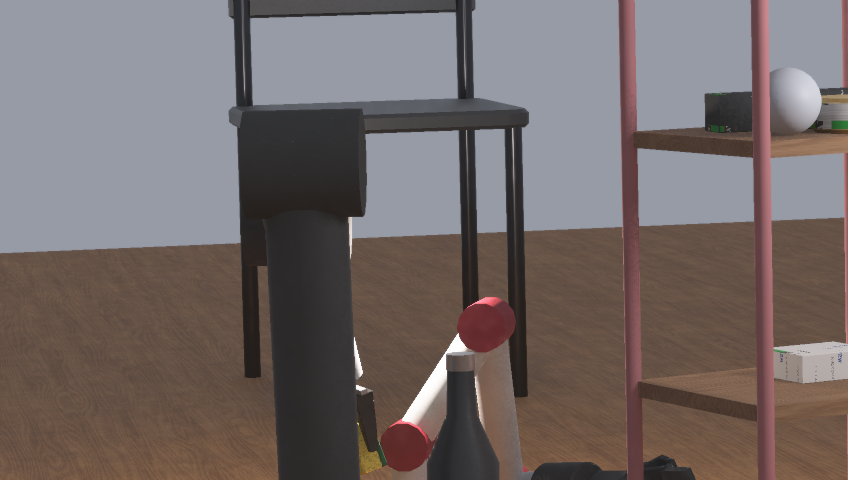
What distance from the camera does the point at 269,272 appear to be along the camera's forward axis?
3.11 meters

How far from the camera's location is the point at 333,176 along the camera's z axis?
3.03 meters

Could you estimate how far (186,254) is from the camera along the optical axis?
7.47 metres

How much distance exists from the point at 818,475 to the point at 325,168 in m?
1.40

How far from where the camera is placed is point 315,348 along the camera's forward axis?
10.176 feet

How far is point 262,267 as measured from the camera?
7125 millimetres

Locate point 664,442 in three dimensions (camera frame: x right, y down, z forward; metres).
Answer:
(0.347, 0.292, 4.531)

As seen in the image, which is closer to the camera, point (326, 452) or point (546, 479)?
point (326, 452)

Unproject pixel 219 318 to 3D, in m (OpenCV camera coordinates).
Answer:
(-0.402, 0.154, 6.172)

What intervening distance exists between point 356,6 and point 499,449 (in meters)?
1.68

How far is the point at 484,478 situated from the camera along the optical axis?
10.659 ft

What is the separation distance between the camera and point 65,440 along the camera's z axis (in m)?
4.69

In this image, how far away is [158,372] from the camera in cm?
541.1

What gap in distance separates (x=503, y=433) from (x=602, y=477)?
0.13 metres

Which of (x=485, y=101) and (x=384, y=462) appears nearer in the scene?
(x=384, y=462)

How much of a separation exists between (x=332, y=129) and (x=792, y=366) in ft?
1.78

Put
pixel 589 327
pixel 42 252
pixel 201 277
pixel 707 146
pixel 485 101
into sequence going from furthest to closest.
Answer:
pixel 42 252 > pixel 201 277 > pixel 589 327 > pixel 485 101 > pixel 707 146

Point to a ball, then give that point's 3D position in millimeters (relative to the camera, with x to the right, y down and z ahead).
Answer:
(792, 101), at (358, -135, 3052)
